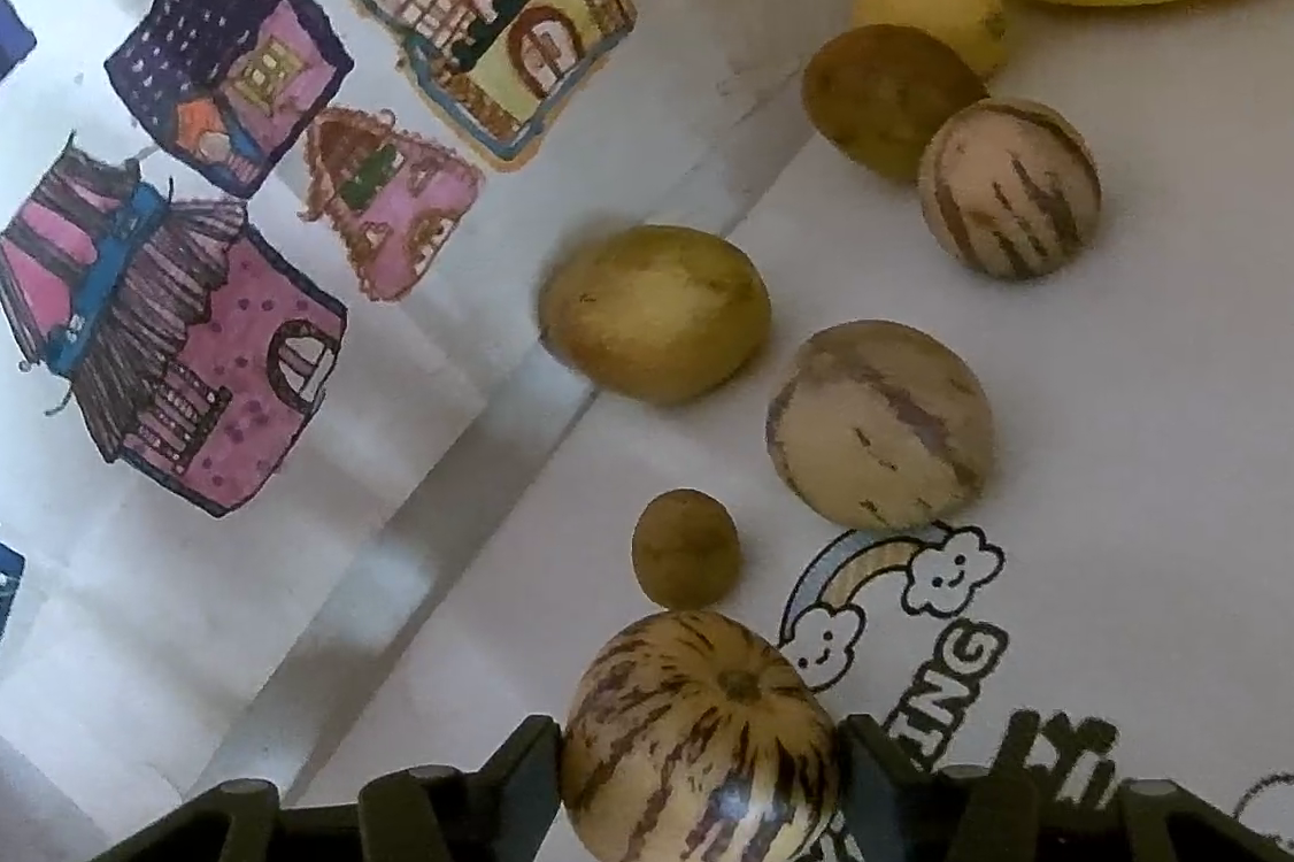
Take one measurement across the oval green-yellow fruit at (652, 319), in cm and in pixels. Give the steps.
Actual span ≈ 5.2 cm
Edges: (628, 397), (681, 227)
Span in the image = sqrt((681 - 628)^2 + (397 - 227)^2) = 178 px
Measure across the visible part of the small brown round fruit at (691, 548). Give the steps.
Actual span ≈ 2.6 cm
Edges: (632, 560), (739, 539)
Span in the image = sqrt((739 - 632)^2 + (560 - 539)^2) = 109 px
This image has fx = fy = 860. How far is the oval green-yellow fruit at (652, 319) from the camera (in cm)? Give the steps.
Depth = focal length * actual span / span in the image = 860 * 5.2 / 178 = 25.1 cm
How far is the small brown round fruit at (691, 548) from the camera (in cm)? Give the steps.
Depth = focal length * actual span / span in the image = 860 * 2.6 / 109 = 20.5 cm
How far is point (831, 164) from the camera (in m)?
0.30
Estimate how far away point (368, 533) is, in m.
0.26
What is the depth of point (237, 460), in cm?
22.4
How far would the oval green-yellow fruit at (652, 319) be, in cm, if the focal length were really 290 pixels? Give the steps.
Depth = focal length * actual span / span in the image = 290 * 5.2 / 178 = 8.5 cm
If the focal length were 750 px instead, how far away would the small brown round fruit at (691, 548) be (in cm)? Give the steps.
Depth = focal length * actual span / span in the image = 750 * 2.6 / 109 = 17.9 cm
